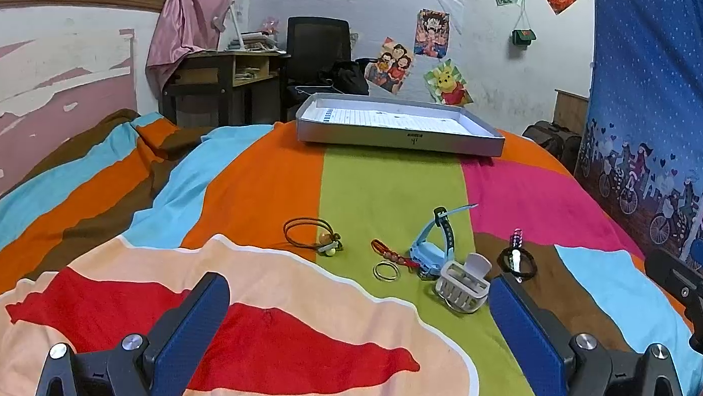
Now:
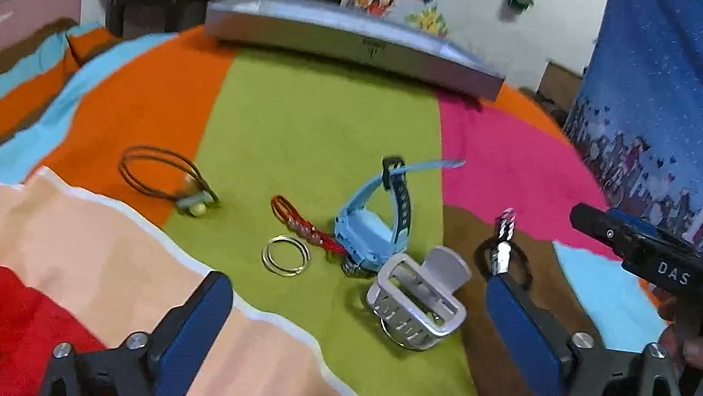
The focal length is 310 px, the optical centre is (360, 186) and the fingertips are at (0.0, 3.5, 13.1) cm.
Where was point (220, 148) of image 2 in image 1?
[331, 215]
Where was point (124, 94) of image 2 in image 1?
[253, 186]
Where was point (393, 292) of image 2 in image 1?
[450, 278]
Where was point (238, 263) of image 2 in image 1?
[361, 278]
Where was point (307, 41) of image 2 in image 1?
[370, 138]
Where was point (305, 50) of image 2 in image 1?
[369, 144]
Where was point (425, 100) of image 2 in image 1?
[453, 165]
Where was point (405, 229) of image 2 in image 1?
[452, 247]
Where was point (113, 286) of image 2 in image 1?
[298, 296]
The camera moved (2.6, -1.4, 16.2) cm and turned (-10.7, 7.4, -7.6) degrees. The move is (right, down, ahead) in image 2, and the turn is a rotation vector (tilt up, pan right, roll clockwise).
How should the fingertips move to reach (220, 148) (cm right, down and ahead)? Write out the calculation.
Match in image 1: (331, 215)
Lens distortion: too large to triangulate
Depth by eye ~ 23.3 cm
Right of the camera ~ -11.3 cm
Down from the camera ~ -3.1 cm
Offset = (right, down, depth) - fingertips = (-11.3, -3.1, 23.3) - (0.0, 3.5, 13.1) = (-11.3, -6.6, 10.2) cm
Between the fingers? no
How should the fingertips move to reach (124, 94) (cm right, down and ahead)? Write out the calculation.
Match in image 1: (253, 186)
Lens distortion: too large to triangulate
Depth by eye ~ 21.7 cm
Right of the camera ~ -21.9 cm
Down from the camera ~ -8.5 cm
Offset = (right, down, depth) - fingertips = (-21.9, -8.5, 21.7) - (0.0, 3.5, 13.1) = (-21.9, -12.0, 8.6) cm
Between the fingers? no
